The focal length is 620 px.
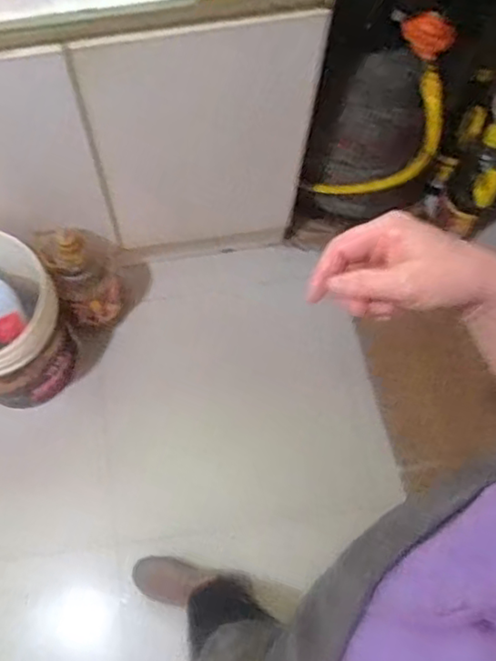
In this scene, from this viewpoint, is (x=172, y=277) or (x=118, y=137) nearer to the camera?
(x=118, y=137)

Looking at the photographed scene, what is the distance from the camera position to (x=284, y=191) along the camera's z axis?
145.4 centimetres

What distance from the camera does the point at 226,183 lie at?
4.605 ft

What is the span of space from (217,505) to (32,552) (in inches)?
17.30

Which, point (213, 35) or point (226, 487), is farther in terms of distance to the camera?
point (226, 487)

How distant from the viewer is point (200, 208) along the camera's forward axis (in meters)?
1.46

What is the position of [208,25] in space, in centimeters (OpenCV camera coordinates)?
(-6.7, -44.5, 98.4)

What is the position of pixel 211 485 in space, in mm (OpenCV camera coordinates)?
(-90, 367, 1405)

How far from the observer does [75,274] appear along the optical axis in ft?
4.27

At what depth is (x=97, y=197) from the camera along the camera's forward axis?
1.35 meters

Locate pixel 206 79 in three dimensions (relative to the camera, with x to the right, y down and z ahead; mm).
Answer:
(-81, -422, 1125)

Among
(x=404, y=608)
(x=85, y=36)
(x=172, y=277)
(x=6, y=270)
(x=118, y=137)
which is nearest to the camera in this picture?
(x=404, y=608)

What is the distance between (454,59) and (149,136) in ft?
2.23

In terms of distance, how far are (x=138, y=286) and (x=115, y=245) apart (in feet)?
0.51

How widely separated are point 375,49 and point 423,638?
109.8cm

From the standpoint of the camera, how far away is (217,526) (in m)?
1.34

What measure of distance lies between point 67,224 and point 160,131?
12.43 inches

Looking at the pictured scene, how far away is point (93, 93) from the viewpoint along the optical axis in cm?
109.7

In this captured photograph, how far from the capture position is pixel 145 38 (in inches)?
39.20

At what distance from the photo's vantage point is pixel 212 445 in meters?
1.46

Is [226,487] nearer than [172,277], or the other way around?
[226,487]

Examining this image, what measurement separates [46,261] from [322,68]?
625mm

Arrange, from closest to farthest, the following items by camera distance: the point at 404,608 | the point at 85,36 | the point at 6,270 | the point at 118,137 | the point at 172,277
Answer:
the point at 404,608 → the point at 85,36 → the point at 118,137 → the point at 6,270 → the point at 172,277
